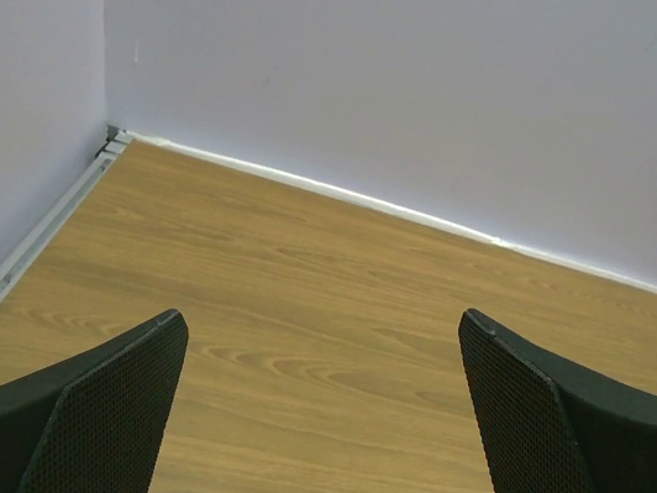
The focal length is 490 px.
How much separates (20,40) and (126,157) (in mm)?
203

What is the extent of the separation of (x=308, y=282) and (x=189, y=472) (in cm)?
25.3

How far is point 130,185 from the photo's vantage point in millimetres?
614

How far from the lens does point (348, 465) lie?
0.420m

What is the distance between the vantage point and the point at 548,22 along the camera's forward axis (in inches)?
22.78

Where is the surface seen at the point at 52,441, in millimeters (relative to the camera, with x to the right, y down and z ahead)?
(-47, 33, 82)

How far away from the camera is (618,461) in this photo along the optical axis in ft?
0.209

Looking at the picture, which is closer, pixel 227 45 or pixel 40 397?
pixel 40 397

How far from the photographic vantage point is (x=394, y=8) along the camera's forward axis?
58.5 cm

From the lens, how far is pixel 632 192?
709 millimetres

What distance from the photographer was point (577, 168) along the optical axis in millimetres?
693

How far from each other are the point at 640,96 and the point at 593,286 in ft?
0.944

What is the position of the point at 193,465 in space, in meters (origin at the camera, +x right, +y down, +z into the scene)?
(-0.109, 0.176, 0.384)

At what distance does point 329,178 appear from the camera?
0.739m

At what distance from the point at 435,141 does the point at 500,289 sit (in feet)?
0.750

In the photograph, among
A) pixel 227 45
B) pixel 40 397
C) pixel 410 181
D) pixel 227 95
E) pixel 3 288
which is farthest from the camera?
pixel 410 181

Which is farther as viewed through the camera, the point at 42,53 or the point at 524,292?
the point at 524,292

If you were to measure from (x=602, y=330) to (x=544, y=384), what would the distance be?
0.682 m

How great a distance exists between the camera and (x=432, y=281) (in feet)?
2.106

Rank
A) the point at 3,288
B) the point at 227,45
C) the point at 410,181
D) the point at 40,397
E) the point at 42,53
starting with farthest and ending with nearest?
the point at 410,181 > the point at 227,45 > the point at 42,53 > the point at 3,288 > the point at 40,397

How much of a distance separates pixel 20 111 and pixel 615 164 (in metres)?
0.749

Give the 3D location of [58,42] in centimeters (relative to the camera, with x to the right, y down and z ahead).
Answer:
(-29.1, -22.0, 53.0)
